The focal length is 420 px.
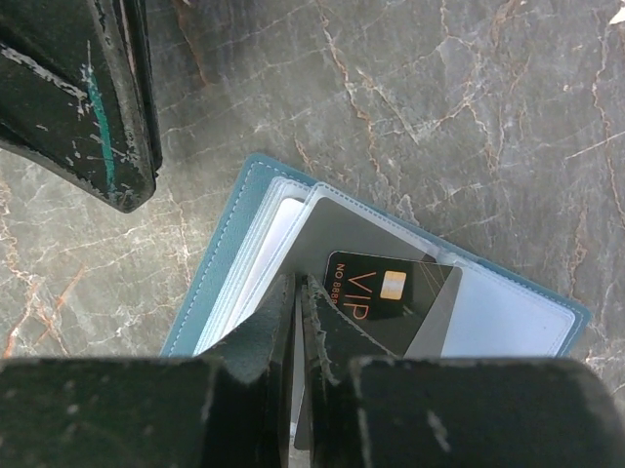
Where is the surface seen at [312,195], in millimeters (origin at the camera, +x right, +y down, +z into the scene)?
(0, -14, 154)

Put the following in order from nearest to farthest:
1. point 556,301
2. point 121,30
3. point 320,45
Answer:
point 121,30 < point 320,45 < point 556,301

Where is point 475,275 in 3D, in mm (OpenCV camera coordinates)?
(64, 16, 168)

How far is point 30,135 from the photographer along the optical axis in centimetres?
10.0

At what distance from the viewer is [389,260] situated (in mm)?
158

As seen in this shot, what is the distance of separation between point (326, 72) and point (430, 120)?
0.043 meters

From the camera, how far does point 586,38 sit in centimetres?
16.1

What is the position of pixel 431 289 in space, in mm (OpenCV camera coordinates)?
(46, 21, 164)

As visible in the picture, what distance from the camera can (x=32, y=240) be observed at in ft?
0.521

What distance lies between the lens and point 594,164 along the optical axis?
6.77 inches

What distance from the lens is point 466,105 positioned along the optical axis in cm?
16.3

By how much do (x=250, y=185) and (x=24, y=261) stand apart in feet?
0.304

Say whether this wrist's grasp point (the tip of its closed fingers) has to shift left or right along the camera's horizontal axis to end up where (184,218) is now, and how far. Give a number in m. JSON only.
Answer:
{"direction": "left", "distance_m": 0.045}

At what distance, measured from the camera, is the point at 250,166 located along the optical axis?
0.160 m

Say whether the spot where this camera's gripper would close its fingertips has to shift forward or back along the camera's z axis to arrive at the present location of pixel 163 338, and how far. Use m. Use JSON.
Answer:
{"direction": "forward", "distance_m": 0.022}

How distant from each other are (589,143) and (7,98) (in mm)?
195

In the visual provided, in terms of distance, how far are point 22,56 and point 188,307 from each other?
0.107m

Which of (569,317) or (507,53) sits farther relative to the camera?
(569,317)

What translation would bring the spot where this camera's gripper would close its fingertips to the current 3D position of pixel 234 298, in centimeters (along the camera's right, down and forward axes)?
(-2.5, 0.8, 1.5)

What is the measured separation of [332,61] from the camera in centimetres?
15.5

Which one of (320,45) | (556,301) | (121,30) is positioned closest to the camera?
(121,30)

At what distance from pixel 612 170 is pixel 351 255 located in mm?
115

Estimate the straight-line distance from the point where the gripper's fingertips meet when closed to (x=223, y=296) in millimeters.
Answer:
36

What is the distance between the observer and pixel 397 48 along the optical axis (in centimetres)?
15.6

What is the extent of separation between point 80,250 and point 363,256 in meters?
0.109

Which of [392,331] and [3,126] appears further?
[392,331]

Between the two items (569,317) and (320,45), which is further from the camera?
(569,317)
